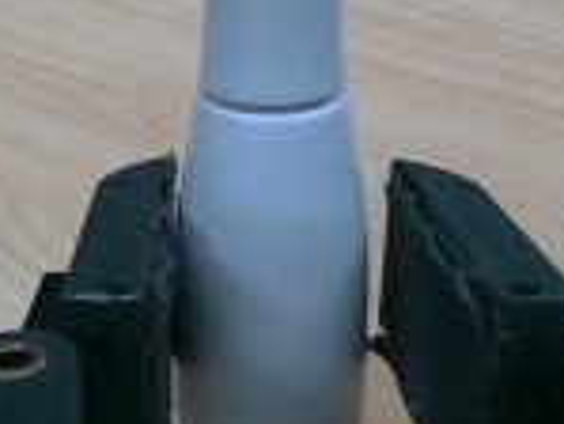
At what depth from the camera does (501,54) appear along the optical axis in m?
0.308

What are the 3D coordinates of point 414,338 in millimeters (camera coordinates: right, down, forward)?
(14, 14, 92)

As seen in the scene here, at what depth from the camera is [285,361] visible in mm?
93

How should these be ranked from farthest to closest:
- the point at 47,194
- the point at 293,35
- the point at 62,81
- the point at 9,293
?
the point at 62,81 > the point at 47,194 > the point at 9,293 > the point at 293,35

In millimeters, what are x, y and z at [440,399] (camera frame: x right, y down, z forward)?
(16, 19, 86)

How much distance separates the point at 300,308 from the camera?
0.300 ft

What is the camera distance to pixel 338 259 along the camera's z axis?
0.301 ft

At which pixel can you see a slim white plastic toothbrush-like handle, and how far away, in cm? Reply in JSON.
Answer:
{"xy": [270, 289], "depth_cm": 9.0}

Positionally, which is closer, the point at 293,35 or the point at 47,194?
the point at 293,35

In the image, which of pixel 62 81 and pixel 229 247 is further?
pixel 62 81

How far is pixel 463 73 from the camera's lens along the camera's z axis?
0.985 feet

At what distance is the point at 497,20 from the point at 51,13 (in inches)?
6.77

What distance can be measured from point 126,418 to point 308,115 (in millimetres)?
35

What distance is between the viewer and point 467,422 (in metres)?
0.080

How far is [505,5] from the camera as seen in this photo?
32.6 cm

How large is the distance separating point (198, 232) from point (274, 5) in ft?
0.086

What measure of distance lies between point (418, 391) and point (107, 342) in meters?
0.036

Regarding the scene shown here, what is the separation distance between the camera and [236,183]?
8.7cm
